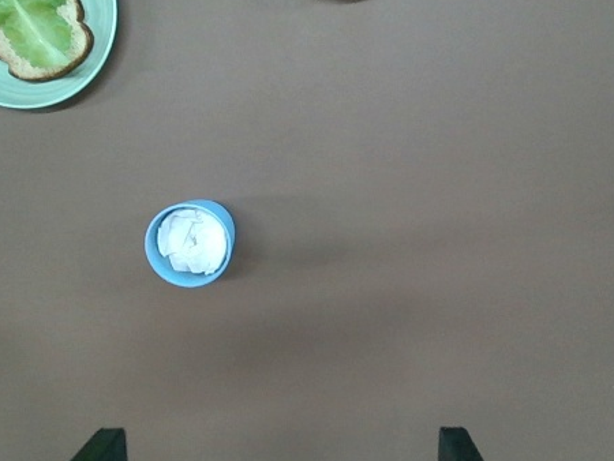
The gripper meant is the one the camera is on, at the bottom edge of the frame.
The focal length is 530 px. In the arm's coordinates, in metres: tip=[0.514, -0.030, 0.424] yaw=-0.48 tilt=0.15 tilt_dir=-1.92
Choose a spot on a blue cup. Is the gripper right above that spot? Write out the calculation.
Blue cup: pixel (187, 280)
Going straight down, the gripper lands at: (301, 205)
Offset right in the picture ≈ -0.108 m
Offset up in the picture ≈ -0.053 m
Picture right, in the arm's axes = (cos(yaw), sin(yaw)) = (cos(-0.48), sin(-0.48)) = (0.887, -0.462)
Picture up, in the arm's axes = (-sin(yaw), cos(yaw)) = (0.462, 0.887)
Move = offset right × picture right + offset up × picture up = -0.108 × (0.887, -0.462) + (-0.053) × (0.462, 0.887) = (-0.120, 0.003) m
New position = tip + move = (0.514, -0.030) + (-0.120, 0.003) = (0.394, -0.027) m
Distance to move = √((-0.120)² + 0.003²) = 0.120 m
Lined up (within 0.02 m)? 0.120 ≥ 0.02, so no
